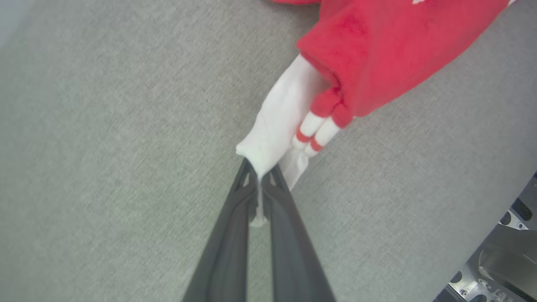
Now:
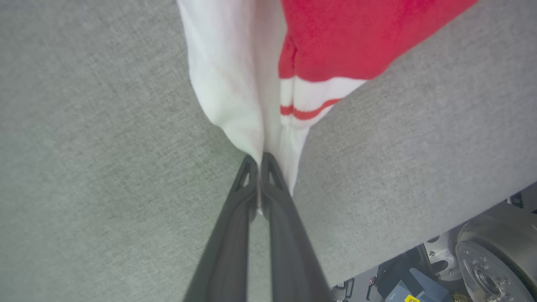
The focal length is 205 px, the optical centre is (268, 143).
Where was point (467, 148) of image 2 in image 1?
[373, 286]
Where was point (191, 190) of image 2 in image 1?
out of view
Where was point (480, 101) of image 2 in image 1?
[364, 258]
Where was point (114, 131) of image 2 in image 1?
out of view
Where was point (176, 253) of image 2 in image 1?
out of view
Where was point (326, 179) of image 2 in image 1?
out of view
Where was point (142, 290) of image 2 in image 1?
out of view
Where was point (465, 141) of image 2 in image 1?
[369, 283]
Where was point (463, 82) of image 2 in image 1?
[345, 254]
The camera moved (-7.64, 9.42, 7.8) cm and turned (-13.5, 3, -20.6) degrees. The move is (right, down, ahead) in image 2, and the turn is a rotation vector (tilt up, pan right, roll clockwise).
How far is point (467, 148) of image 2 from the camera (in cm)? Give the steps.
Match in image 1: (373, 286)
Lens distortion: too large to triangulate
Depth ≈ 11.2 cm
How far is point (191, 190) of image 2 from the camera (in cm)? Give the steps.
Match in image 1: out of view, so can't triangulate
Depth ≈ 11.1 cm
